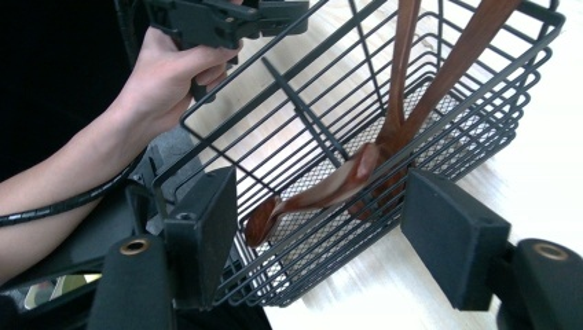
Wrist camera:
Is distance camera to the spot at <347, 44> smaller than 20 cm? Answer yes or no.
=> no
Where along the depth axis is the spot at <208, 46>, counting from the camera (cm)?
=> 24.4 cm
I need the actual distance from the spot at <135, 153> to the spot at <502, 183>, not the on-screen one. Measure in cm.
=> 32.5 cm
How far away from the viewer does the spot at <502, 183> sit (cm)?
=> 21.8 cm
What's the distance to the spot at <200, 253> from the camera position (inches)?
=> 2.9 in
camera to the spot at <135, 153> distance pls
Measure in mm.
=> 302 mm
